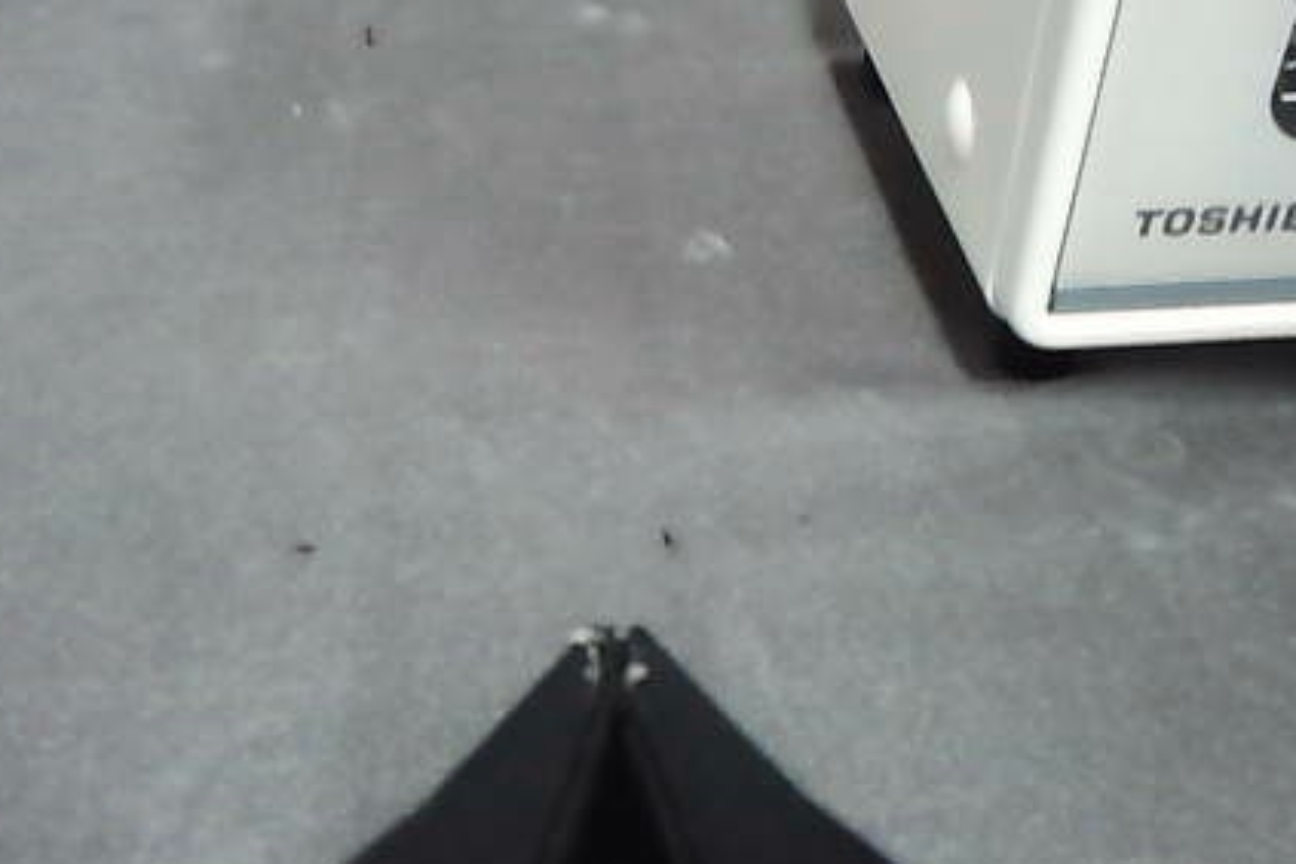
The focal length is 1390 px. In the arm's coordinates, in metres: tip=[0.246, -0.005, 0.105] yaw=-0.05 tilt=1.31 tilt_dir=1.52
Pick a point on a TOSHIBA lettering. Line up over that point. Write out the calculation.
TOSHIBA lettering: at (1236, 222)
Going straight down, the gripper lands: below the picture
Gap right in the picture ≈ 0.119 m
Gap up in the picture ≈ 0.157 m
Picture right, in the arm's axes = (cos(yaw), sin(yaw)) = (cos(-0.05), sin(-0.05)) = (0.999, -0.050)
Picture up, in the arm's axes = (-sin(yaw), cos(yaw)) = (0.050, 0.999)
Move = gap right × picture right + gap up × picture up = 0.119 × (0.999, -0.050) + 0.157 × (0.050, 0.999) = (0.127, 0.151) m
Target = tip + move = (0.246, -0.005) + (0.127, 0.151) = (0.373, 0.146) m
Distance to move = √(0.127² + 0.151²) = 0.197 m
Lined up already (within 0.02 m)? 0.197 ≥ 0.02, so no
